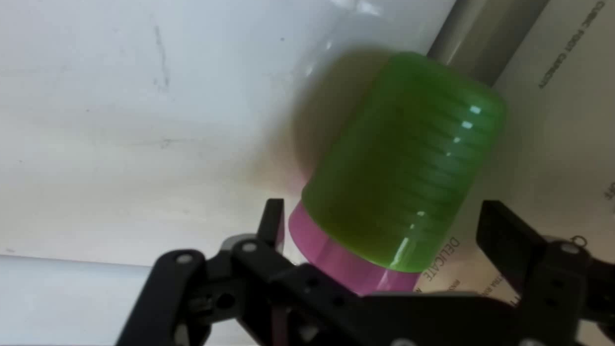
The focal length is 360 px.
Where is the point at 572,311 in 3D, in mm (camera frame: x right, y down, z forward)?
(60, 31, 81)

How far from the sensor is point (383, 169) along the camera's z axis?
15.1 centimetres

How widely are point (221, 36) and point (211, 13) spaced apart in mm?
10

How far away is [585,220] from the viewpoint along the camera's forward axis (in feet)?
0.497

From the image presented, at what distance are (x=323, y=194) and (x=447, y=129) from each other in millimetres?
60

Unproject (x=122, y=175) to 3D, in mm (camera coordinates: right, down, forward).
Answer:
(-97, 1, 192)

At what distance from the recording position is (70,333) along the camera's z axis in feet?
0.849

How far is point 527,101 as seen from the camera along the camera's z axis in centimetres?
16.6

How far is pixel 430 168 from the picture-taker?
0.483ft

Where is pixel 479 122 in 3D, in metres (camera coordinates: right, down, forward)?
(0.070, -0.021, 0.147)

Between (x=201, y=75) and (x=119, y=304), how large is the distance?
17.9 centimetres

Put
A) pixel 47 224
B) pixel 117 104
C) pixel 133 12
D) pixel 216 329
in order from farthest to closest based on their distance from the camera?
1. pixel 216 329
2. pixel 47 224
3. pixel 117 104
4. pixel 133 12

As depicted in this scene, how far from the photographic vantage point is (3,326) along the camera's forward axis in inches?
9.56

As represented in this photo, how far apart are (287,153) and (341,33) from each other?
0.070 metres

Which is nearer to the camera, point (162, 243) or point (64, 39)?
point (64, 39)

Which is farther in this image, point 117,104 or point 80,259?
point 80,259

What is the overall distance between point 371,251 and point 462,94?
0.075m

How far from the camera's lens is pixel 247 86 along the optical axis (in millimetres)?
177

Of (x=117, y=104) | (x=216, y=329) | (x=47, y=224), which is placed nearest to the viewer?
(x=117, y=104)

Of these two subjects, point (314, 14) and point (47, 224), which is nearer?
point (314, 14)

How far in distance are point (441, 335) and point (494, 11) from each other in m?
0.156

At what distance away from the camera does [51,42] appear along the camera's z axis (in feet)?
0.490

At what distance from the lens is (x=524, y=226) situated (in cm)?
13.0
